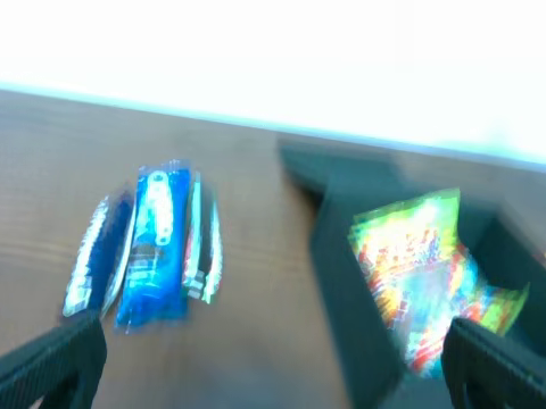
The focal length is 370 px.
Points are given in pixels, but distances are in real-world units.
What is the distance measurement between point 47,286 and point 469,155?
715 millimetres

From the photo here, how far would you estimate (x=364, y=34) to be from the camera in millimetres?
590

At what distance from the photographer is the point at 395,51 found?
0.61 m

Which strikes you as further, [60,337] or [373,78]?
[373,78]

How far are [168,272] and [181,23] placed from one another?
428mm

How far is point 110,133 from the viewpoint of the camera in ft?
1.61

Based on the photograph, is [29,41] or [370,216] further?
[29,41]

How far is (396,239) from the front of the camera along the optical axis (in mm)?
390

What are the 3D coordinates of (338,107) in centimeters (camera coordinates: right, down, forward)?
(11.5, -17.2, 65.3)

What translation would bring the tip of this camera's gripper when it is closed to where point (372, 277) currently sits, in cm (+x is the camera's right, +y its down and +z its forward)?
(7.4, 2.0, 17.4)

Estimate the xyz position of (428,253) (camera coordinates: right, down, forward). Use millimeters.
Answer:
(158, 50, 376)

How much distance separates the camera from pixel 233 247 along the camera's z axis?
1.221 ft

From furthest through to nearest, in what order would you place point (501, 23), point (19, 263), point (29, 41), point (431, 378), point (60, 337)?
point (501, 23) → point (29, 41) → point (19, 263) → point (431, 378) → point (60, 337)

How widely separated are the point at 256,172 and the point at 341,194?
169 mm

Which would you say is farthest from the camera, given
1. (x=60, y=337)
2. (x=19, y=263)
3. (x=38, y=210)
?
(x=38, y=210)

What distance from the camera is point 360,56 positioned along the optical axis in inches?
23.98

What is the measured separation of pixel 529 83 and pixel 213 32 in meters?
0.57

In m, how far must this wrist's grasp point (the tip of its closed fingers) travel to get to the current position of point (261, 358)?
0.21

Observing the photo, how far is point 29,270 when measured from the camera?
0.30 metres

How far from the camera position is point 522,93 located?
684 millimetres

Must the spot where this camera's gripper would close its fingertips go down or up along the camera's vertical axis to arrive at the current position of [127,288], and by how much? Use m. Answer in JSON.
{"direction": "down", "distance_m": 0.026}

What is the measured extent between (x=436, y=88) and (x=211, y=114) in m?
0.40

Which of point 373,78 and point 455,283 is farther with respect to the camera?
point 373,78

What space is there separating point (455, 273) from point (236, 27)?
18.11 inches

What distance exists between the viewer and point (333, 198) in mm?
354

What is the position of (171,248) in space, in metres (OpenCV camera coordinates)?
(-0.083, 0.036, 0.299)

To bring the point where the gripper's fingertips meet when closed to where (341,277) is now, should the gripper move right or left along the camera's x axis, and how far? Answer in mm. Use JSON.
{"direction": "right", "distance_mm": 60}
